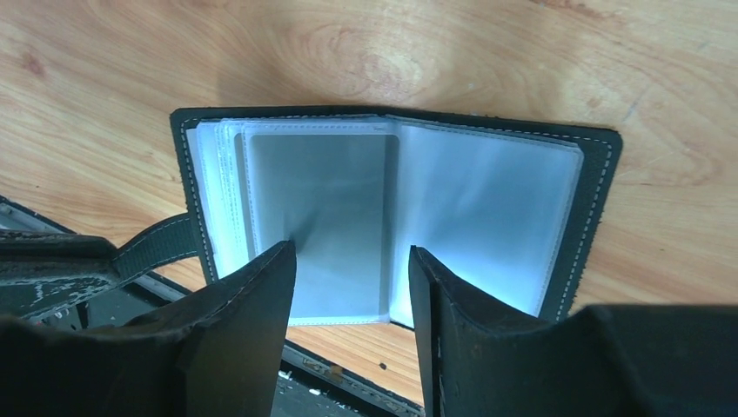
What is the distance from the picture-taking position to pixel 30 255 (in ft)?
0.372

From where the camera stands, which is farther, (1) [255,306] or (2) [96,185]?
(2) [96,185]

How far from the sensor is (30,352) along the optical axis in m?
0.037

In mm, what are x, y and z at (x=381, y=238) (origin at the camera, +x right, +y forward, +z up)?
(7, 151, -13)

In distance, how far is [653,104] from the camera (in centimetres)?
11.1

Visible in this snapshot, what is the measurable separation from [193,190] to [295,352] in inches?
5.51

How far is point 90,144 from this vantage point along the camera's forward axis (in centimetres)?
21.5

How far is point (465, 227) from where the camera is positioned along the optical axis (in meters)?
0.140

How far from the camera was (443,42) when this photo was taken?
125 mm

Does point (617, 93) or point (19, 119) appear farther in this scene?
point (19, 119)

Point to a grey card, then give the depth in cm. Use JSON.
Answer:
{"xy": [318, 209], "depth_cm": 14.6}

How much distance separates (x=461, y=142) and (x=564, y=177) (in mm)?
35

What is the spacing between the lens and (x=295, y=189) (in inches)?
5.59

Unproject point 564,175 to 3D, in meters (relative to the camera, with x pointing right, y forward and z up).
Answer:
(0.066, 0.122, 0.010)

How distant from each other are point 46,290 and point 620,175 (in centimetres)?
18.9

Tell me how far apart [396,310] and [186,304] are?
102 mm

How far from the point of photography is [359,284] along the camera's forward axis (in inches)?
6.38

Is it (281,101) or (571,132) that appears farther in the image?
(281,101)
